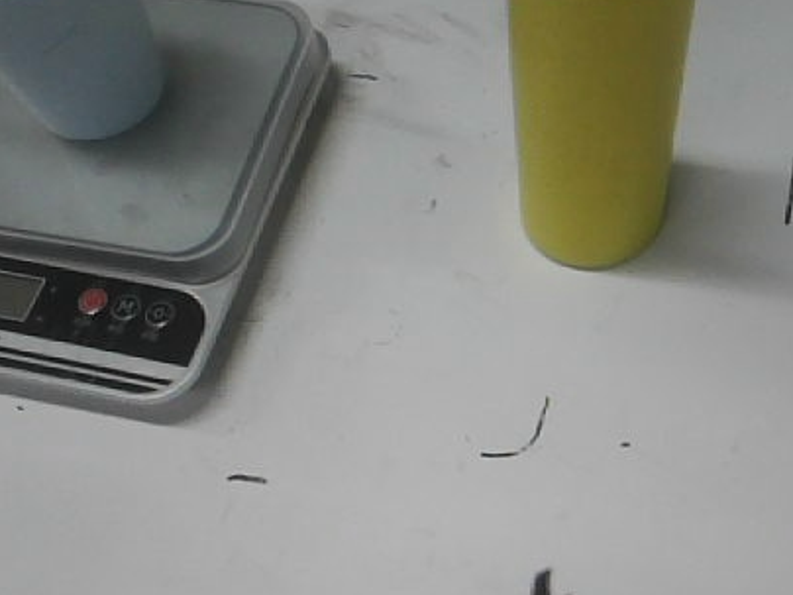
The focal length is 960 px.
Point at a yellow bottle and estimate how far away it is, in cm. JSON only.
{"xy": [599, 42], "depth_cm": 30.0}
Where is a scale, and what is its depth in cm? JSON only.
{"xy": [63, 268], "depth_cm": 39.8}
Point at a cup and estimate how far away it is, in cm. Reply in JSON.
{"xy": [67, 42], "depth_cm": 35.3}
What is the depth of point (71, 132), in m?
0.397
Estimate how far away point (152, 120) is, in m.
0.410
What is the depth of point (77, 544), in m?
0.369
